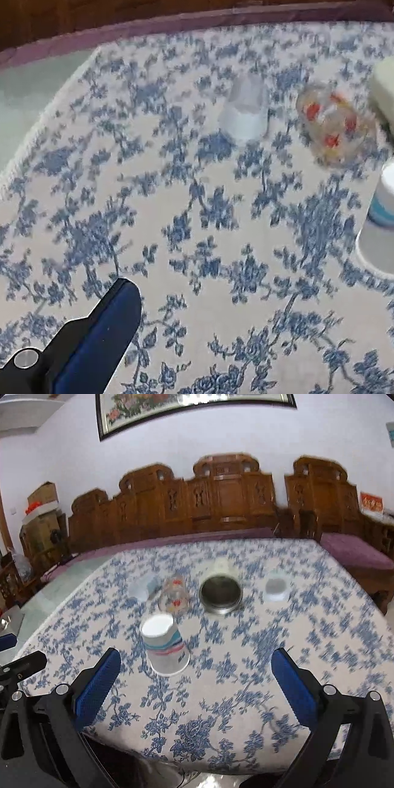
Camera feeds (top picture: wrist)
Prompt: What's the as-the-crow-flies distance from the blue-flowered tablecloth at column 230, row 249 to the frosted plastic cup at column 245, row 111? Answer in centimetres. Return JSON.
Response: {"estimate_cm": 17.9}

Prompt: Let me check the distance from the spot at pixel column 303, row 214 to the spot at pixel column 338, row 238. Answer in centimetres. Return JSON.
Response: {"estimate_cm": 4.4}

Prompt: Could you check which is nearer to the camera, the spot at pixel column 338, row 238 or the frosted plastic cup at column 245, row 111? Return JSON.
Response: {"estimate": "spot at pixel column 338, row 238"}

